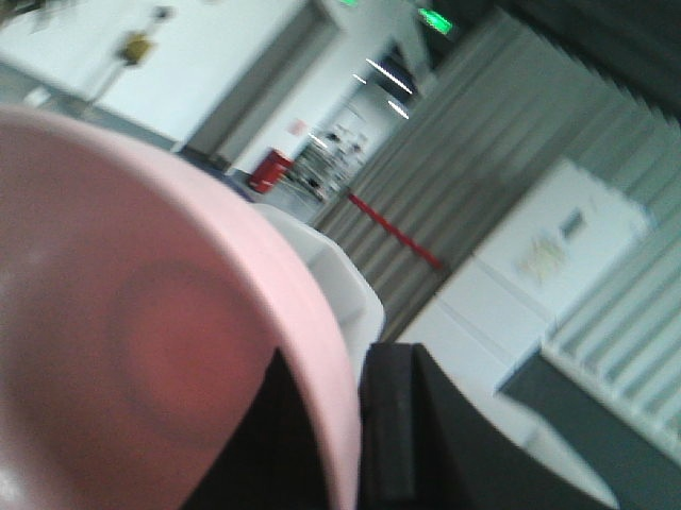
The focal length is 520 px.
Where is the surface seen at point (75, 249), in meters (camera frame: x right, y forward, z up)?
(-0.076, 0.148, -0.001)

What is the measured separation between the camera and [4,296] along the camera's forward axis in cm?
14.7

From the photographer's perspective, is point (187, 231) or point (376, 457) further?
point (187, 231)

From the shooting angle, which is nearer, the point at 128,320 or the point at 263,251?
the point at 263,251

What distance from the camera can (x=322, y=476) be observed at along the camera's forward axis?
82 mm

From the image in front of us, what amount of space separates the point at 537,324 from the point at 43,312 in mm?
2746

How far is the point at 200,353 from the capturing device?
0.16m

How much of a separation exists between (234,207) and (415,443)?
0.06 m

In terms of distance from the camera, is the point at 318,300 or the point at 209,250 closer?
the point at 318,300

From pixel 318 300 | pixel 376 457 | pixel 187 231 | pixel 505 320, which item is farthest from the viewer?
pixel 505 320

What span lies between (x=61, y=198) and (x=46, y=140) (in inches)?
1.03

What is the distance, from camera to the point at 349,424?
0.09 m

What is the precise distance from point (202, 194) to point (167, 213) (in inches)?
1.71

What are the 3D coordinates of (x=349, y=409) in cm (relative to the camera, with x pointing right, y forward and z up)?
(0.1, 9.7, -3.1)

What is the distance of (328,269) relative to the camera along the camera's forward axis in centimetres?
100.7

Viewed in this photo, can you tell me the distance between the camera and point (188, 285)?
0.506ft

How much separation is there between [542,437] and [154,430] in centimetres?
89.0

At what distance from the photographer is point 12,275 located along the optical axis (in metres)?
0.15

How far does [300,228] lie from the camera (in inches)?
40.80

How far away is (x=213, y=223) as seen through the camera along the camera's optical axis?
8.9cm

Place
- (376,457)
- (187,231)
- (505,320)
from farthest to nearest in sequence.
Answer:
(505,320), (187,231), (376,457)

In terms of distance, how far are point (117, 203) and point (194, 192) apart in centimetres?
5.2

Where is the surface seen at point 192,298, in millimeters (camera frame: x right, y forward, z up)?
(-45, 155, -16)
